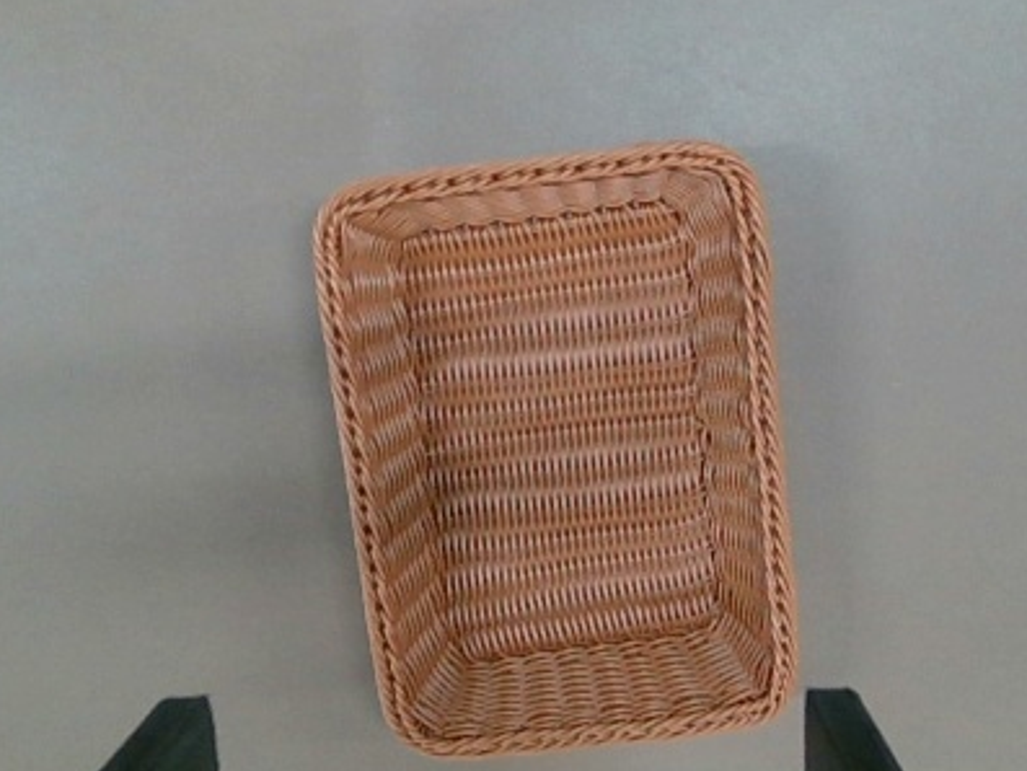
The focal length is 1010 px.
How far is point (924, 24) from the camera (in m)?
0.571
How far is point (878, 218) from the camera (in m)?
0.590
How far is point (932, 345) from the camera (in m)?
0.601
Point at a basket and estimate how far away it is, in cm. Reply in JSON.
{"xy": [560, 446], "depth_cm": 60.8}
